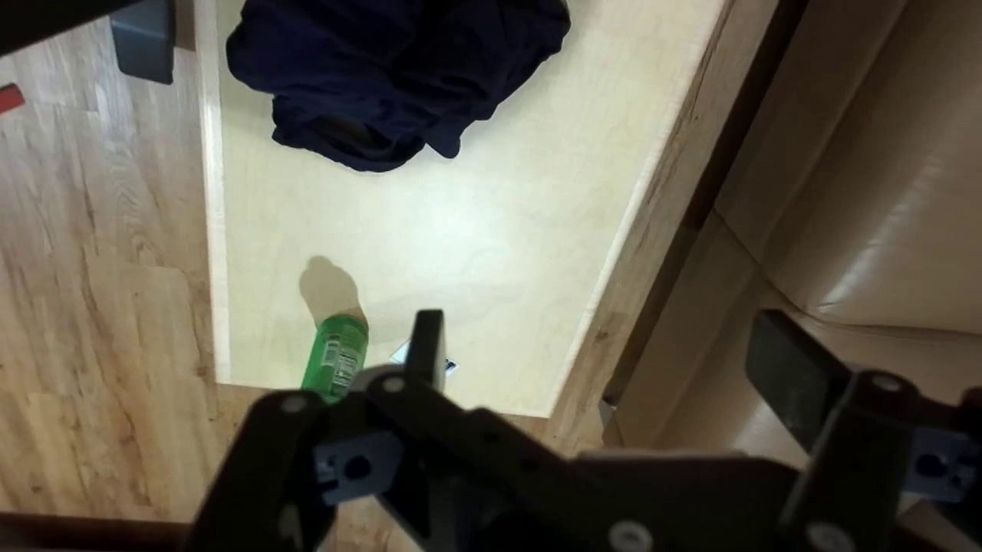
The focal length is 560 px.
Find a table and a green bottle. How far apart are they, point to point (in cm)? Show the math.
Table: pixel (461, 222), depth ≈ 67.9 cm
Green bottle: pixel (337, 356), depth ≈ 68.0 cm
Difference across the image ≈ 22.1 cm
Depth difference = 68.0 - 67.9 = 0.1 cm
Distance = sqrt(difference across the image^2 + depth difference^2) = sqrt(22.1^2 + 0.1^2) = 22.1 cm
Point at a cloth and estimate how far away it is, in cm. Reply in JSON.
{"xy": [400, 69], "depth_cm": 44.2}
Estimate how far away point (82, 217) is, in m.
1.13
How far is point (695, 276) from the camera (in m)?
1.15
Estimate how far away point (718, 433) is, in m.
1.00
